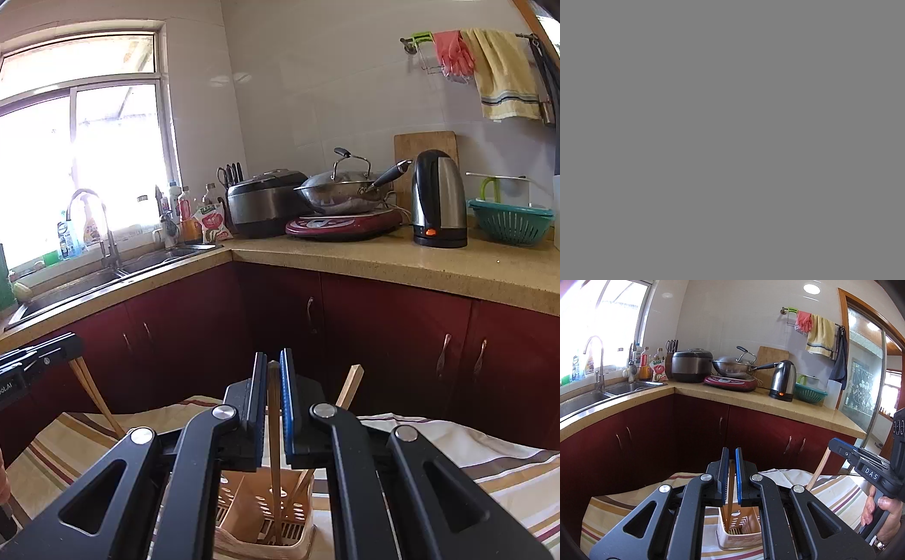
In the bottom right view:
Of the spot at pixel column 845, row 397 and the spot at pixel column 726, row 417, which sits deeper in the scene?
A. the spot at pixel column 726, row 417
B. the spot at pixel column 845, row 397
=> B
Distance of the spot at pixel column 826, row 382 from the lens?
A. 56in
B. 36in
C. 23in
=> B
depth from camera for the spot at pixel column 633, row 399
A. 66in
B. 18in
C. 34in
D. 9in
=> B
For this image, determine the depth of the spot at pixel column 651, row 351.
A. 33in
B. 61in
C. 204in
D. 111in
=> A
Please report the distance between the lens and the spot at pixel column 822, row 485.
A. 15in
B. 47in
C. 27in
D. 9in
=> A
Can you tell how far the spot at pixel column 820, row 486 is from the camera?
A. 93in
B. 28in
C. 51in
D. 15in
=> D
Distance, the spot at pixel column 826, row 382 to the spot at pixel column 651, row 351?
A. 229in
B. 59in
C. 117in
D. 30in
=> B
